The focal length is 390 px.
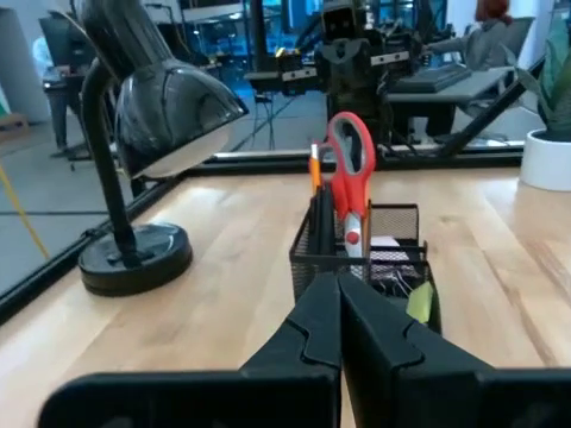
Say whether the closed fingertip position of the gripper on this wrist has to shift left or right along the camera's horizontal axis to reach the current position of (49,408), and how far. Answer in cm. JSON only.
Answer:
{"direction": "left", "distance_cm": 3.6}

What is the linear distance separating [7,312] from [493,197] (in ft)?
2.056

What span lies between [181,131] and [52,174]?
454.5 cm

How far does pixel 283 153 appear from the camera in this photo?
83.5 centimetres

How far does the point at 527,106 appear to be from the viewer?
61.8 centimetres

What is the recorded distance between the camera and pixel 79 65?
3924 millimetres

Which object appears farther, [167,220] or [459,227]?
[167,220]

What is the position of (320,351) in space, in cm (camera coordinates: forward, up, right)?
(6.2, -2.2, 0.6)

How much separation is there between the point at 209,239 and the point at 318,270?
0.948 feet

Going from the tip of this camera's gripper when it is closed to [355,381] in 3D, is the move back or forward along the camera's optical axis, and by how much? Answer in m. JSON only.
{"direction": "back", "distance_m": 0.026}

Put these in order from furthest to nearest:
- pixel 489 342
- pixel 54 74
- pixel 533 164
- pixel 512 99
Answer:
pixel 54 74, pixel 512 99, pixel 533 164, pixel 489 342

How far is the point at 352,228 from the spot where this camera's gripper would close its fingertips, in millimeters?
208

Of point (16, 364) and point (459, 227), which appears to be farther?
point (459, 227)

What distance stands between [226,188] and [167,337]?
395 mm

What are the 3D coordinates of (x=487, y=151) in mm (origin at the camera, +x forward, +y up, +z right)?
(706, 117, 377)

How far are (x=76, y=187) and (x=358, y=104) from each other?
12.124ft

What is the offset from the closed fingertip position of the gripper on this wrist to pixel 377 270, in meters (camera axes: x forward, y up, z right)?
(0.266, -0.035, 0.077)

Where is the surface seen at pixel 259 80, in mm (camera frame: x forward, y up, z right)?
(1362, 471, -89)

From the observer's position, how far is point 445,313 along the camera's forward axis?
0.341 metres

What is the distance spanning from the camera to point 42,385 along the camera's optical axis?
315 mm

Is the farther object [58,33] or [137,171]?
[58,33]

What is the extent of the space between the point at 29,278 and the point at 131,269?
0.127 meters

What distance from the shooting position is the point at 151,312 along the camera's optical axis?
15.36 inches

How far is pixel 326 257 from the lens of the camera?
0.868ft

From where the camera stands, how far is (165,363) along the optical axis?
0.323 m

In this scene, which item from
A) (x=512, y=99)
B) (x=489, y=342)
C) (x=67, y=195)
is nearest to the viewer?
(x=489, y=342)

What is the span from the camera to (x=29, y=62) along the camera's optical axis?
18.401 feet
